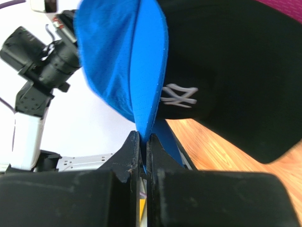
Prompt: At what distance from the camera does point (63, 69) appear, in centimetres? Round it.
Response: 38 cm

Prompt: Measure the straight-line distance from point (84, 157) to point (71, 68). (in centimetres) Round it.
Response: 30 cm

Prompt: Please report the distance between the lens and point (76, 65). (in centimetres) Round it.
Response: 38 cm

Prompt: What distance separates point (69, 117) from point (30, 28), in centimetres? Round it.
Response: 36 cm

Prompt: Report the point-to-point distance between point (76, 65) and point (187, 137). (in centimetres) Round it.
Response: 35 cm

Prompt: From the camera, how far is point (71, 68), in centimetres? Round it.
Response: 38 cm

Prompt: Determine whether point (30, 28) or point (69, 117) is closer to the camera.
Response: point (30, 28)

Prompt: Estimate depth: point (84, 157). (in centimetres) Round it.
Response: 59 cm

